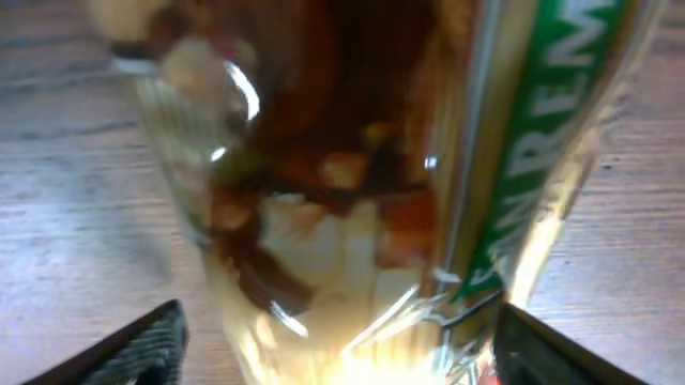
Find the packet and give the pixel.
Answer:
(353,160)

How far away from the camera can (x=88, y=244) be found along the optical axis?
0.096m

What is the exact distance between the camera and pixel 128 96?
0.074 metres

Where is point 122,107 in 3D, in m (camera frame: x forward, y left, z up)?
(0.075, 0.047, 0.018)

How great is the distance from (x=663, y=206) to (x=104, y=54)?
0.144 m

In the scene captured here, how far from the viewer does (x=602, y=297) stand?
117mm

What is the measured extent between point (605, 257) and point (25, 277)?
175mm

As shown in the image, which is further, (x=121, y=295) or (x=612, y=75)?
(x=121, y=295)

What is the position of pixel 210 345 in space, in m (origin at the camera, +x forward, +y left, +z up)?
(0.124, 0.046, -0.056)

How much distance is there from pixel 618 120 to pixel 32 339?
18.8 cm

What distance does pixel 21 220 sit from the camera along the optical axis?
3.57 inches

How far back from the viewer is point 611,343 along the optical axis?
0.432ft

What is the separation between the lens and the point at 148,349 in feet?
0.250

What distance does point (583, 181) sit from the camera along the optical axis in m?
0.090

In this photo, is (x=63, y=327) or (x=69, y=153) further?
(x=63, y=327)

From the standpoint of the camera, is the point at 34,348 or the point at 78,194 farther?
the point at 34,348

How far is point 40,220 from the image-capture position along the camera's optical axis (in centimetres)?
9.1

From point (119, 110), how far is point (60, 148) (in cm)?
1.9
